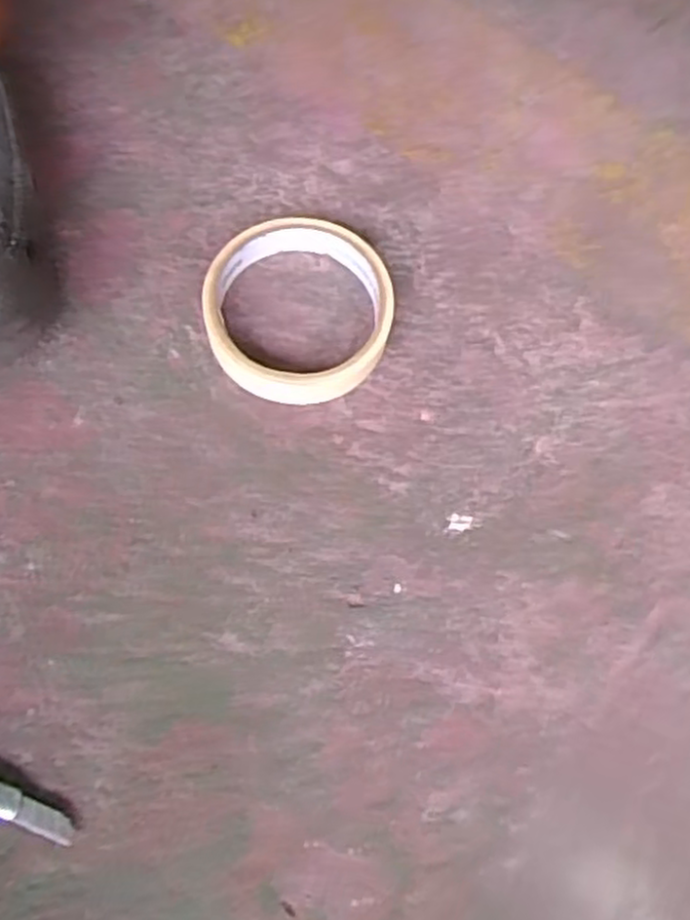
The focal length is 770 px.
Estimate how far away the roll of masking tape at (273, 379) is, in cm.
36.5
